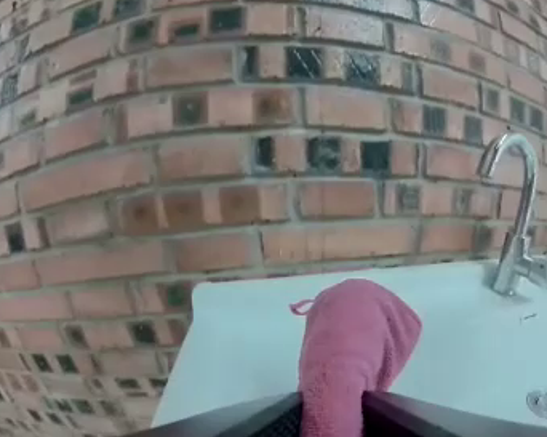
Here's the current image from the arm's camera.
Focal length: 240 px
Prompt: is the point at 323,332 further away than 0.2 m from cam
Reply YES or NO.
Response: NO

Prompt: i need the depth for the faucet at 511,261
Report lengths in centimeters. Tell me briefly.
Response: Seen from the camera, the faucet at 511,261 lies at a depth of 27.5 cm.

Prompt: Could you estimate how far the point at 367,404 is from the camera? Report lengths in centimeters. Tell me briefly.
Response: In this image, the depth of the point at 367,404 is roughly 6.9 cm.

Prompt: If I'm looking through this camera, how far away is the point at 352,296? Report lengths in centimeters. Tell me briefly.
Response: The point at 352,296 is at a depth of 10.7 cm.

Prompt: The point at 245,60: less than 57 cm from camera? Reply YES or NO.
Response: YES

